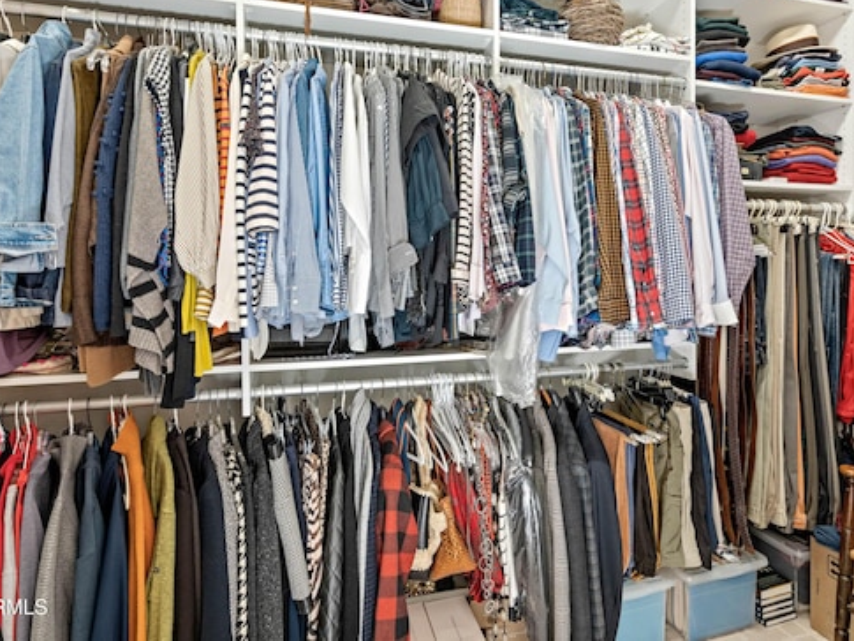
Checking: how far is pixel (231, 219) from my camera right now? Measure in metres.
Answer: about 1.55 meters
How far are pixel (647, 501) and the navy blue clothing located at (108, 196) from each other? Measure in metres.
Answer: about 1.84 meters
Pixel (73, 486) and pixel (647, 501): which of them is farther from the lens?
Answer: pixel (647, 501)
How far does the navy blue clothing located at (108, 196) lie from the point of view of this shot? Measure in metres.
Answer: about 1.52 meters
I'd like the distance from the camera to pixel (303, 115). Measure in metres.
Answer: about 1.67 meters
